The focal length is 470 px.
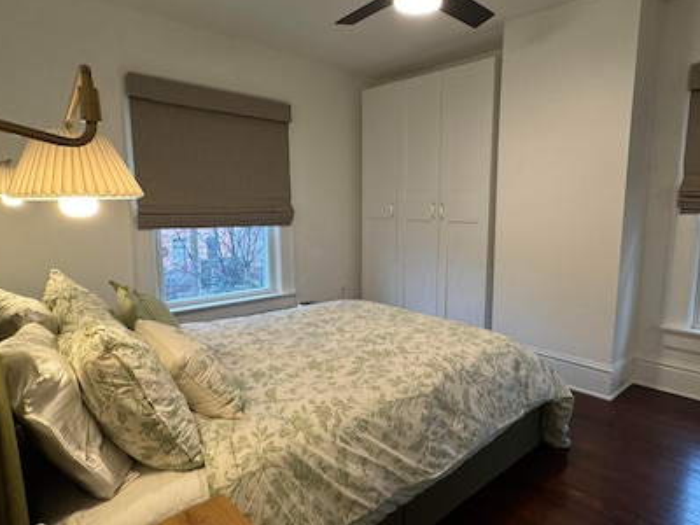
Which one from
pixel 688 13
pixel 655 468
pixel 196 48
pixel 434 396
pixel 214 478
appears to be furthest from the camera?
pixel 196 48

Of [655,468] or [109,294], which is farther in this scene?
[109,294]

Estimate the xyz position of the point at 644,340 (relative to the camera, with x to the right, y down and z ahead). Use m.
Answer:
(2.10, 0.56, 3.10)

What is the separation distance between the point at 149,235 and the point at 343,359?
2.00m

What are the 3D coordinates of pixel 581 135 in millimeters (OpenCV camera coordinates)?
(1514, -817, 2906)

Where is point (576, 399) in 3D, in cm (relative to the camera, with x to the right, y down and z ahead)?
(153, 93, 298)

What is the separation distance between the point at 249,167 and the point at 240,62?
0.77 metres

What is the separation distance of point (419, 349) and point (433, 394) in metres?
0.35

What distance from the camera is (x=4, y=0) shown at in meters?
2.80

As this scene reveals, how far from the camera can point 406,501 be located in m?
1.66

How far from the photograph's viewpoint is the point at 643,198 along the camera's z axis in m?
2.98

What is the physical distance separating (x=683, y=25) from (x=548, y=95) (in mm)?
893

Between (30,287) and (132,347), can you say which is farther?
(30,287)

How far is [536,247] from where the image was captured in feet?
10.5

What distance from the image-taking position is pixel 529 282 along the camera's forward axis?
10.7 feet

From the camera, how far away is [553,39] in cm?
299

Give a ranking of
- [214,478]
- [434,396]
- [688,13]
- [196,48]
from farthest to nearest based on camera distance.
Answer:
1. [196,48]
2. [688,13]
3. [434,396]
4. [214,478]

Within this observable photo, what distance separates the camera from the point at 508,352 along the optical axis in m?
2.18

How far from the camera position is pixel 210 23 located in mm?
3378

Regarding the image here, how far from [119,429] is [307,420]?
525 mm

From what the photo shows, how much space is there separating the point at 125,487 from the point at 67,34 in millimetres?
2792

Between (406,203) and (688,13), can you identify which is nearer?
(688,13)

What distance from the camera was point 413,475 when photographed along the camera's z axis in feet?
5.38
